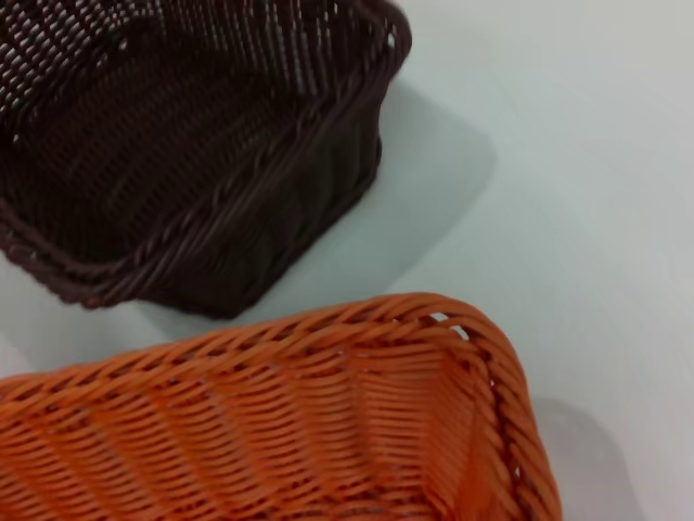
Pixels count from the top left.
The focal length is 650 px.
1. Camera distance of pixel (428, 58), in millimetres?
roughly 411 mm
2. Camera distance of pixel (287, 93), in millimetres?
roughly 398 mm
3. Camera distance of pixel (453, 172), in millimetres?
roughly 360 mm
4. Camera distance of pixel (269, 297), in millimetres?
roughly 346 mm
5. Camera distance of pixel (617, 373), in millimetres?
roughly 292 mm
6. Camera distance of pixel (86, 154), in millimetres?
roughly 421 mm
